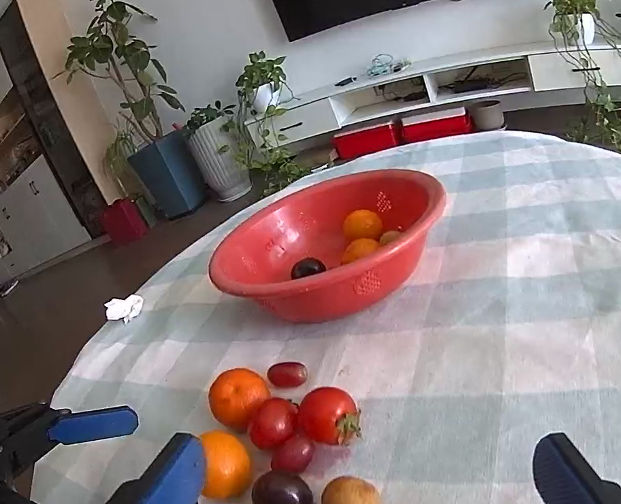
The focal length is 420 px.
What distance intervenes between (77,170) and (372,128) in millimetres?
2376

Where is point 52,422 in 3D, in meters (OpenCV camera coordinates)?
(-0.160, 0.093, 0.203)

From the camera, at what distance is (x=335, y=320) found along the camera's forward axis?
12.20 inches

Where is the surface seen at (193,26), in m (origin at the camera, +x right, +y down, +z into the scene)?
(-0.787, -1.468, 2.346)

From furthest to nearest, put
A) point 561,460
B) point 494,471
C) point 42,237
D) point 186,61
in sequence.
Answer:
point 42,237 → point 186,61 → point 494,471 → point 561,460

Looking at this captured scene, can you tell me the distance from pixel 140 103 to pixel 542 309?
2.71 meters

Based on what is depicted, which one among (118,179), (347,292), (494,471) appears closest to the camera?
(494,471)

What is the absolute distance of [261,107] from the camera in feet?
7.40

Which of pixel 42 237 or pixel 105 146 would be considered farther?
pixel 42 237

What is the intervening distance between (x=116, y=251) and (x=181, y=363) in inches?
111.87

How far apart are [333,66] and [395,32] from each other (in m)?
0.40

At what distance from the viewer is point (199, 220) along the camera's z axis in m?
2.52

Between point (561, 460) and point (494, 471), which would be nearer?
point (561, 460)

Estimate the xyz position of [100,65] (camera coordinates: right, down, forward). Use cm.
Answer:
(-151.8, -137.3, 250.6)

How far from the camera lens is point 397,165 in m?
0.56

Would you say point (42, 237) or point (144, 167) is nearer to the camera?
point (144, 167)

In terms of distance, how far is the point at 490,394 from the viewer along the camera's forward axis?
0.652 ft

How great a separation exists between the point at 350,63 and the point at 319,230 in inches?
82.60

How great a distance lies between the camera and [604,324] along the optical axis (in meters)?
0.20

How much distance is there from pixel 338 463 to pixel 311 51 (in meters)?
2.41

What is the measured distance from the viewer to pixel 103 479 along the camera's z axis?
0.25 metres

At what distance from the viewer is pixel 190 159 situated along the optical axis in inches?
104.27

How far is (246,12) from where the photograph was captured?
2.21 m
